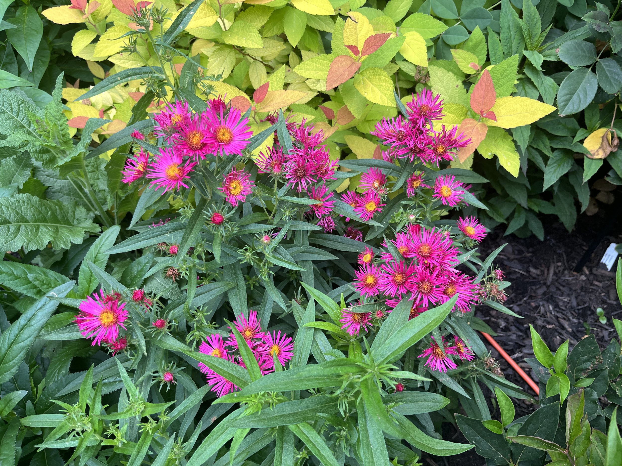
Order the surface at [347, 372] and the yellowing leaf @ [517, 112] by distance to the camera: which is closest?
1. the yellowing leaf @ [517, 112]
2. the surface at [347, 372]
2.
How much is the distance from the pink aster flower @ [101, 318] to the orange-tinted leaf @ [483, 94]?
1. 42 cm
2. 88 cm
1.
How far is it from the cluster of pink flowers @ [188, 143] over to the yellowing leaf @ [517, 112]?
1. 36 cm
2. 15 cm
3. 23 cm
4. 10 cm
1.
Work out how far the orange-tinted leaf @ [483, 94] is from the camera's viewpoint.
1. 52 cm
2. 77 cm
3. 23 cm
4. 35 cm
1.
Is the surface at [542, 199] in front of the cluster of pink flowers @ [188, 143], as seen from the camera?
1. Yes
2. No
2.
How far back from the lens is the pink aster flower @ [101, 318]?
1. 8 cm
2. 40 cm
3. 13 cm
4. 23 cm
2.
